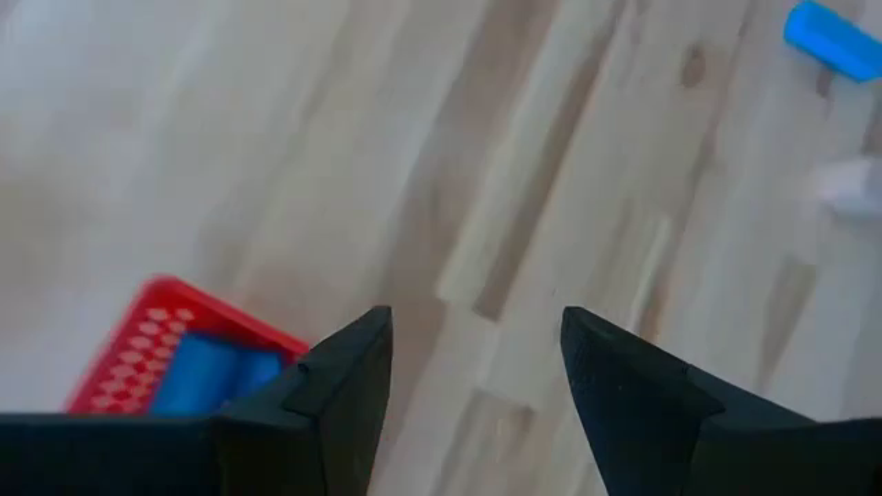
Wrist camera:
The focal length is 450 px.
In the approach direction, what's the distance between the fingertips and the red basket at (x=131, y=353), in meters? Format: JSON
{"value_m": 0.073}

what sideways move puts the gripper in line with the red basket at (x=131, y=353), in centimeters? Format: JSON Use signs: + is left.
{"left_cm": 15.0}

